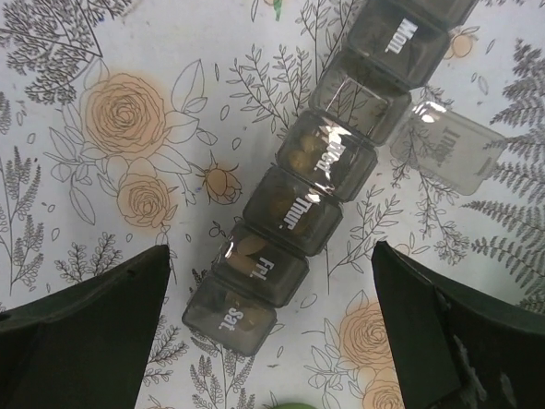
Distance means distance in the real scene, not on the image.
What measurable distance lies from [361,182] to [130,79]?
11.7 cm

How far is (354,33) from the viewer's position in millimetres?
148

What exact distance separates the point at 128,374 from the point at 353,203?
0.124 metres

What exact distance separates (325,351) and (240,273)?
0.073 metres

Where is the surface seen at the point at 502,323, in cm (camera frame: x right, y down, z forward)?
(4.4, 2.3, 6.9)

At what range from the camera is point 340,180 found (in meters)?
0.158

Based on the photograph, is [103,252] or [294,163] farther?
[103,252]

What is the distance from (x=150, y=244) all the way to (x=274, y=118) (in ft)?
0.289

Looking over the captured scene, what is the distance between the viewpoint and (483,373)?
70 mm

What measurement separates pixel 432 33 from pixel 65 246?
19.7 centimetres

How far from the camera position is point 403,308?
4.48 inches

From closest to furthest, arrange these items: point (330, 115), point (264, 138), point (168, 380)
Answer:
point (330, 115) → point (264, 138) → point (168, 380)

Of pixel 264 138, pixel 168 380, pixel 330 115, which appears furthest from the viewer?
pixel 168 380

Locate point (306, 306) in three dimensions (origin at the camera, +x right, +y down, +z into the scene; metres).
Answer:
(0.018, 0.054, 0.192)

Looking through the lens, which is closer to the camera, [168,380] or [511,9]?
[511,9]

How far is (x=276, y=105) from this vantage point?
6.85 inches

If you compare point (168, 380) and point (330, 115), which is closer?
point (330, 115)

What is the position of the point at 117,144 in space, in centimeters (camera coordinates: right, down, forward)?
(-7.5, -2.9, 17.4)

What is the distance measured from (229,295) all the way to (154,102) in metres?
0.097

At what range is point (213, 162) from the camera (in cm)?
17.8

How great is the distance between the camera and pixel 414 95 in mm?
175

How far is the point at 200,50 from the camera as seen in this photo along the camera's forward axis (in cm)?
16.9

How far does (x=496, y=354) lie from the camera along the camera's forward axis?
0.066m
